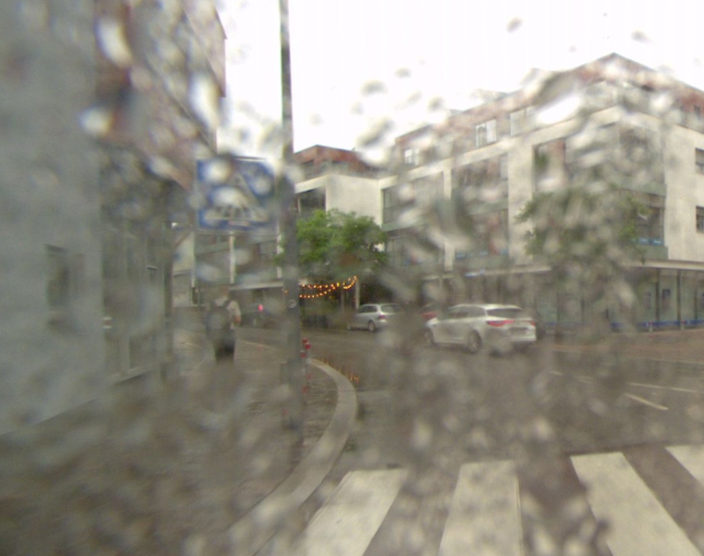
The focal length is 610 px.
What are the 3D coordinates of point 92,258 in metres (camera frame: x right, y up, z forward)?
(-2.64, 0.18, 8.17)

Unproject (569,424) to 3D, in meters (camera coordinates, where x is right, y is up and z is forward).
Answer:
(2.85, -1.91, 7.49)

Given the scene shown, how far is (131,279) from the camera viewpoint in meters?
11.8

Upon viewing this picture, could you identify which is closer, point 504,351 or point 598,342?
point 504,351

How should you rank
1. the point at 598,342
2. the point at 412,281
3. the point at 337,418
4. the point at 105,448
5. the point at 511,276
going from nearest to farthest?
the point at 105,448
the point at 337,418
the point at 598,342
the point at 511,276
the point at 412,281

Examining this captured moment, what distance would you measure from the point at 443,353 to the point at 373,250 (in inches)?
789

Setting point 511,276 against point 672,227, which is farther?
point 511,276

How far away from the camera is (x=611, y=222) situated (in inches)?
860

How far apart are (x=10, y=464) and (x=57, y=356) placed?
1284mm

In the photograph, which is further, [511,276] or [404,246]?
[404,246]

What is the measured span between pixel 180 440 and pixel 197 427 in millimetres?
789

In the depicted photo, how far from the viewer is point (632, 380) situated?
1091cm

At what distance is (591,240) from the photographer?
68.9 ft

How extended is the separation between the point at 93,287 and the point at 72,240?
77 centimetres

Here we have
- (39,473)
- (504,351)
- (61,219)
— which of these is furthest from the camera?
(504,351)

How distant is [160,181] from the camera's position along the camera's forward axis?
9.77 meters

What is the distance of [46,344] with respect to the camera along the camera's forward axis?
6.79 metres

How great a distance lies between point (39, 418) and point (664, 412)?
6.94 meters

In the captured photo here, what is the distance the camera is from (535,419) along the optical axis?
803 cm

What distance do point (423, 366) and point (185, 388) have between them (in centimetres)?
521

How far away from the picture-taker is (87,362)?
7901 mm

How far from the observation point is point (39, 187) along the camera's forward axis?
22.4 ft

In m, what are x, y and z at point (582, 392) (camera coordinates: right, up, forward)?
(3.95, -1.96, 9.82)
